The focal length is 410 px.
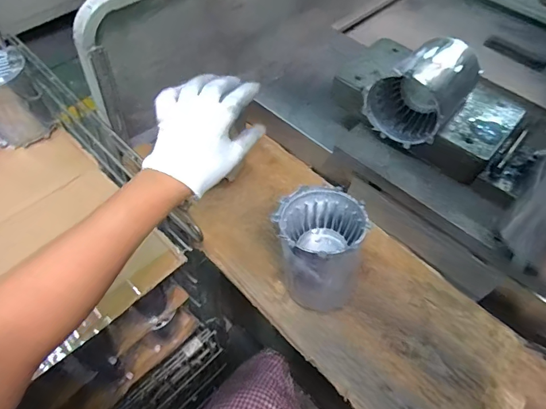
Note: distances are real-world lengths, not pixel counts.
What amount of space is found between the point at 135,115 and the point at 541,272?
1.801 ft

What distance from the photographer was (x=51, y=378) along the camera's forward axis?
1.846 ft

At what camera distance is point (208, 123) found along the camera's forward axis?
43.8cm

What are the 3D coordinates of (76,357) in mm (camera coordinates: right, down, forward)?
(-258, 200, 542)

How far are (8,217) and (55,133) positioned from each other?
159mm

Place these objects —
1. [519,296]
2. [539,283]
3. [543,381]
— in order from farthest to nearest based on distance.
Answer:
[519,296] > [543,381] > [539,283]

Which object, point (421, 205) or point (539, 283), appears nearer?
point (539, 283)

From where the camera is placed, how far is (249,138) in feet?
1.536

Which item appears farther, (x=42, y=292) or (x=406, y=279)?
(x=406, y=279)

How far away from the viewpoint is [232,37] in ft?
2.172

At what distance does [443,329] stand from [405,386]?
8.3 cm

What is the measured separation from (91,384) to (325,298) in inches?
17.53

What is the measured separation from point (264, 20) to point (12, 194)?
482mm

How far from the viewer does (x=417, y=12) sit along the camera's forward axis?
3.261ft

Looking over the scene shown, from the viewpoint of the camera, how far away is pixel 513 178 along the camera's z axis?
0.478 metres

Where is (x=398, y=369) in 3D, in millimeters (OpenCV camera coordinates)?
(138, 181, 468)

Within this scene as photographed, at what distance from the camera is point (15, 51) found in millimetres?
548

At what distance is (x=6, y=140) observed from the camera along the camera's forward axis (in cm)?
62.6

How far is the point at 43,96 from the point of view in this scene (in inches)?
24.09

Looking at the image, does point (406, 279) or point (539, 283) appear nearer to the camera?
point (539, 283)

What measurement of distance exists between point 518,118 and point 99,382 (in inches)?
28.61

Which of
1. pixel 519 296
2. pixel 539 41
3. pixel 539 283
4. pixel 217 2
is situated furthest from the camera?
pixel 539 41

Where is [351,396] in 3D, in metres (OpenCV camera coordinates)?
(0.082, 0.202, 0.447)
